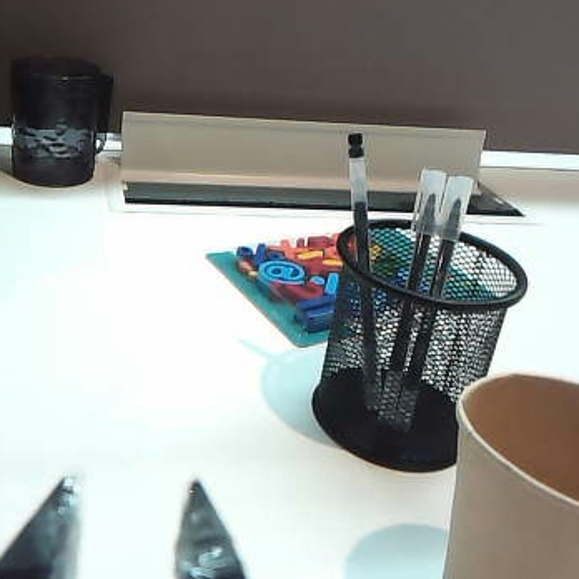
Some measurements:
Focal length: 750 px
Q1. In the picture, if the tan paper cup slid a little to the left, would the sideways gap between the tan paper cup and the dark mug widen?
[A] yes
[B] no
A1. [B] no

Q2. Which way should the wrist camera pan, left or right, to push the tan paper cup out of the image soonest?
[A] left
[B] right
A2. [A] left

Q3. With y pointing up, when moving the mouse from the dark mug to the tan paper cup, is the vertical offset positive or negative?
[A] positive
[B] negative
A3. [B] negative

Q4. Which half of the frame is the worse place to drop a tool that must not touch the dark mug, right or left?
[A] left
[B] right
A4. [A] left

